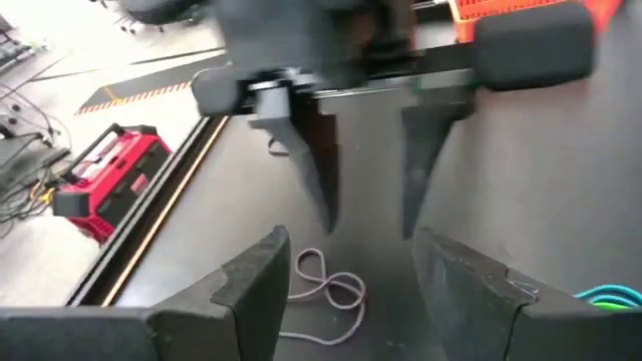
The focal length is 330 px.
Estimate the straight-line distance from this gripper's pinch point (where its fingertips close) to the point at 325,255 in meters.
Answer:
0.144

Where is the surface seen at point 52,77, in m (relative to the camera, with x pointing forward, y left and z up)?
(3.685, 3.108, 1.218)

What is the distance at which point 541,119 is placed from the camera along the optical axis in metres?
0.282

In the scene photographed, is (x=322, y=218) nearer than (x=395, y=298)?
Yes

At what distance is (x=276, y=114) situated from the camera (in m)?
0.165

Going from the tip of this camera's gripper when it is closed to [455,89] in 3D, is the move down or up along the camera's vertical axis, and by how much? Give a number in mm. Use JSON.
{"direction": "up", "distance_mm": 58}

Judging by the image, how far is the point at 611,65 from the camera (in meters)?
0.305

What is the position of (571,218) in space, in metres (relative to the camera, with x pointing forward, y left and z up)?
(0.215, -0.165, -0.023)

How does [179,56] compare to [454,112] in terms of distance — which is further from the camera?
[179,56]

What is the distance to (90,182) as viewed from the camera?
4.252 feet

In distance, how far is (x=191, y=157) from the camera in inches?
15.05

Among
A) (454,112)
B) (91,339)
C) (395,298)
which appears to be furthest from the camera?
(395,298)

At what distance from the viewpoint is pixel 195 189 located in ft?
1.148

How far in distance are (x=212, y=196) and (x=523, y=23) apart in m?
0.297

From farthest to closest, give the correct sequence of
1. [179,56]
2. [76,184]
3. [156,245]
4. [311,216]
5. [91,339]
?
1. [179,56]
2. [76,184]
3. [156,245]
4. [311,216]
5. [91,339]

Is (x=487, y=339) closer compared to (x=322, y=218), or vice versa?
(x=487, y=339)

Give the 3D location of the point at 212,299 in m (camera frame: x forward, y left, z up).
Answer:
(0.060, 0.021, -0.021)

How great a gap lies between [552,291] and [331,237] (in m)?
0.200

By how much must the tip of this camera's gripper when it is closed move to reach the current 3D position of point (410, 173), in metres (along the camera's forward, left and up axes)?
(0.046, -0.031, 0.024)

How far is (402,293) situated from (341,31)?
0.162 meters

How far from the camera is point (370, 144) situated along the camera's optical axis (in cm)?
32.1

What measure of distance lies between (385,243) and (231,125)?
0.269 m

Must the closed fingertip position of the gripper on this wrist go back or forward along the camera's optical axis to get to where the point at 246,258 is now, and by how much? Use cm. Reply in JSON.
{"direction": "back", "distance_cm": 3.0}

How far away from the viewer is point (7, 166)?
92.56 inches

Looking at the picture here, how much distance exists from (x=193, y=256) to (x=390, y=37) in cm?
23.9

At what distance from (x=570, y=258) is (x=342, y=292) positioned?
0.144 m

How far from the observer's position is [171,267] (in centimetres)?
28.4
